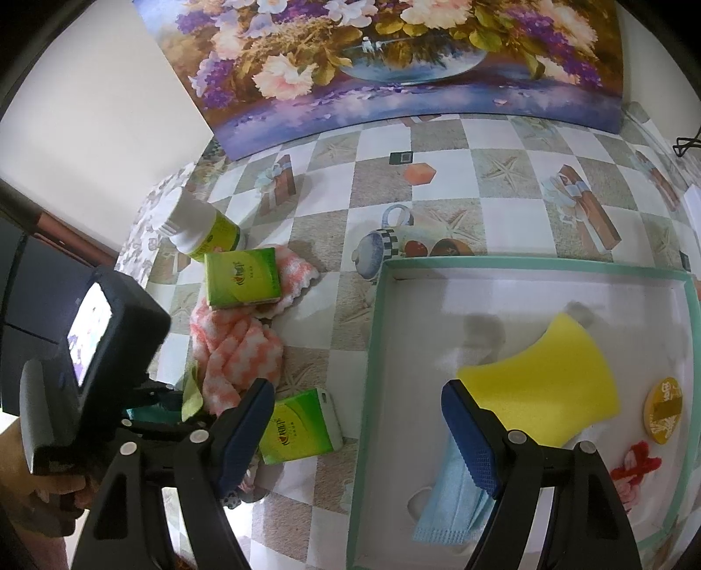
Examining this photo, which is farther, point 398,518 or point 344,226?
point 344,226

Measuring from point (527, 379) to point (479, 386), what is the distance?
0.094 feet

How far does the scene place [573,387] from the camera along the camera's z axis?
108 millimetres

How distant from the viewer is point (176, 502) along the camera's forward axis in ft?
0.70

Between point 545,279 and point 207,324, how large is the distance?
0.27 m

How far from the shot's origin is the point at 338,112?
27.7 cm

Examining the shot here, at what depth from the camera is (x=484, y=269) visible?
0.17 meters

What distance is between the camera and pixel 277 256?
0.23 m

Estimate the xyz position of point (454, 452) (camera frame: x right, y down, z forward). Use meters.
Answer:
(0.059, 0.086, 0.137)

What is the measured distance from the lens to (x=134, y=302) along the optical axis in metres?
0.09

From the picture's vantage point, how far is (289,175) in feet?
0.97

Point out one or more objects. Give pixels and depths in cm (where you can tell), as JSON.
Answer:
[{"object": "yellow sponge", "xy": [547, 386], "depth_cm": 11.6}, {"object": "gold round tag", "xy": [663, 410]}, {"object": "blue face mask", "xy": [451, 499], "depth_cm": 12.4}, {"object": "teal-edged tray", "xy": [372, 350], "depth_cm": 16.9}]

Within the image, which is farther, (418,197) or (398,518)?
(418,197)

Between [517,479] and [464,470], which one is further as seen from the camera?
[464,470]

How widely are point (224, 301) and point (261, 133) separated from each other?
278mm

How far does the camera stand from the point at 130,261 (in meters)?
0.42

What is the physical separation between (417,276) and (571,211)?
6.25 inches

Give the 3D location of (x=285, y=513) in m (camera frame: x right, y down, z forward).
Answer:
(-0.060, 0.176, 0.177)
